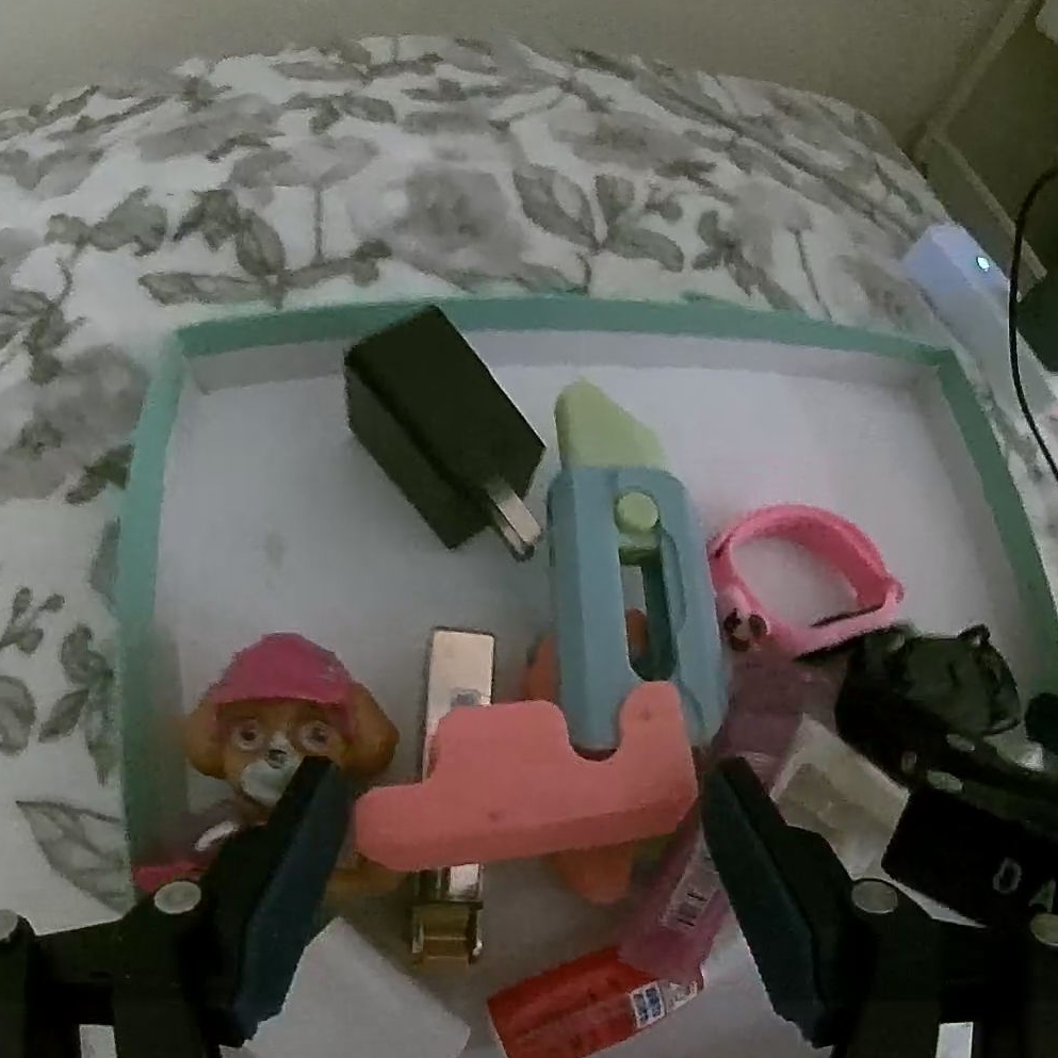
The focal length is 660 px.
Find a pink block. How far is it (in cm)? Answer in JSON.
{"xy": [508, 788], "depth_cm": 12.1}
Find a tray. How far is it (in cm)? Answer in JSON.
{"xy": [259, 519], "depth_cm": 17.6}
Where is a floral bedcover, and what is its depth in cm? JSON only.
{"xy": [668, 182], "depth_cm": 25.8}
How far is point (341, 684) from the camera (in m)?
0.134
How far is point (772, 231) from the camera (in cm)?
25.6
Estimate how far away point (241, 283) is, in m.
0.201
